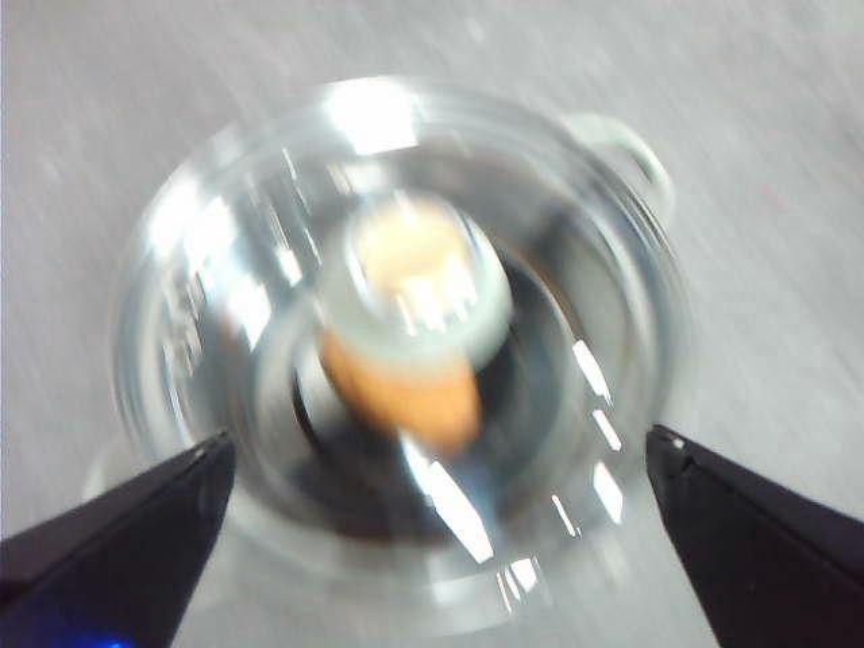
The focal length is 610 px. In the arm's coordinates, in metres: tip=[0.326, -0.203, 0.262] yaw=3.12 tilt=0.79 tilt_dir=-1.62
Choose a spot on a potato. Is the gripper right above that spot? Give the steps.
Potato: at (405, 393)
Spot straight below the gripper: (434, 552)
Gap right in the picture ≈ -0.014 m
Gap up in the picture ≈ 0.057 m
Picture right, in the arm's axes = (cos(yaw), sin(yaw)) = (cos(3.12), sin(3.12)) = (-1.000, 0.022)
Picture up, in the arm's axes = (-sin(yaw), cos(yaw)) = (-0.022, -1.000)
Move = gap right · picture right + gap up · picture up = -0.014 · (-1.000, 0.022) + 0.057 · (-0.022, -1.000) = (0.013, -0.057) m
Goal = tip + move = (0.326, -0.203) + (0.013, -0.057) = (0.339, -0.260) m
Distance to move = √(0.013² + (-0.057)²) = 0.058 m
Lined up (within 0.02 m)? 0.058 ≥ 0.02, so no
